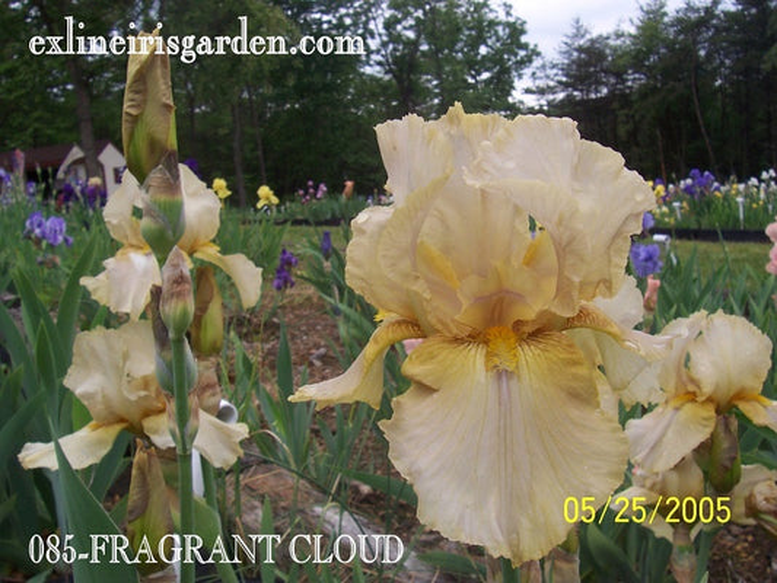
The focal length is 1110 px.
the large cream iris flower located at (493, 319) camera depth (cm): 37.9
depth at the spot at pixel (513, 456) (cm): 34.8
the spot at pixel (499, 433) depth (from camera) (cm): 35.1
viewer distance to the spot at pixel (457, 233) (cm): 37.9
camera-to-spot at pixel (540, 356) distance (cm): 36.7
